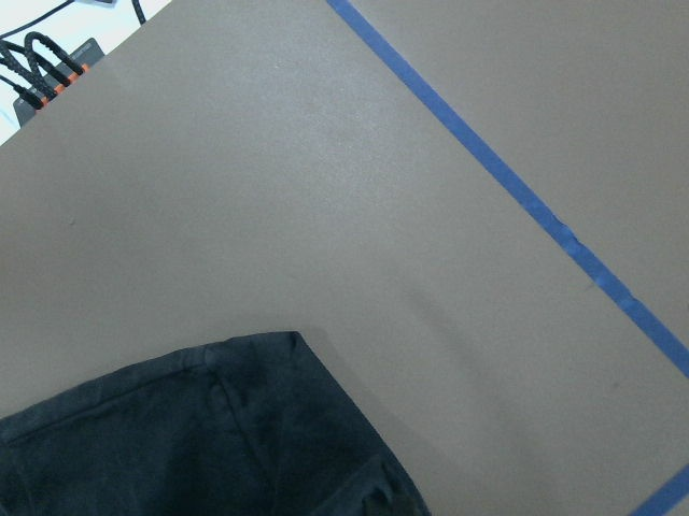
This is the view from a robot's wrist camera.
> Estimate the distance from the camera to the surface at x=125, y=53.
33.0 centimeters.
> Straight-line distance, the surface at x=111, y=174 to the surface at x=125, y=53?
8.5 centimeters.
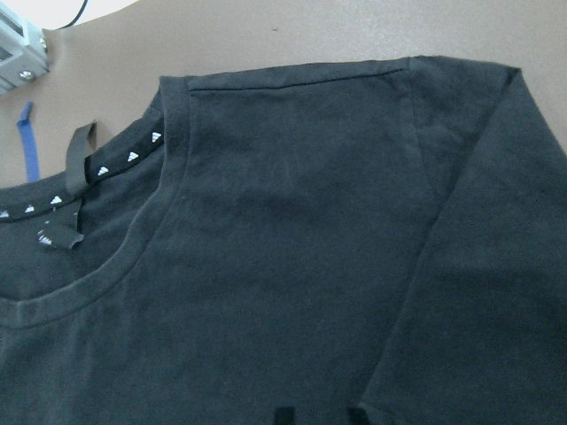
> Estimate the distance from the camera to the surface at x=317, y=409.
18.6 centimeters.
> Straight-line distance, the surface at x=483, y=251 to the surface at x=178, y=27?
23.5 centimeters.
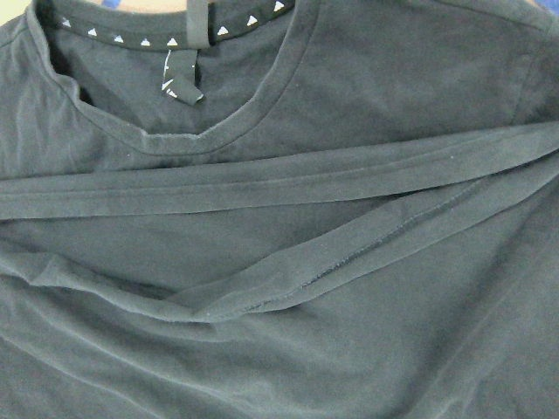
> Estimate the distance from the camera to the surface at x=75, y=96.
29.7 centimeters.
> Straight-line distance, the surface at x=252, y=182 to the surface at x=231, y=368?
15.0 centimeters.
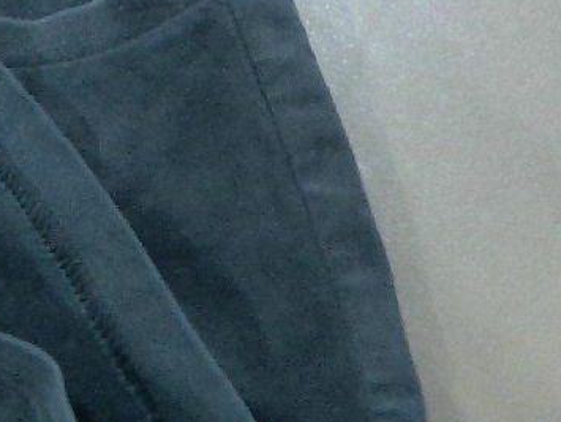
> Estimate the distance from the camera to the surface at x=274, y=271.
18.0 centimeters.
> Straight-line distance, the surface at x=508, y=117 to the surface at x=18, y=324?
13.3 centimeters.
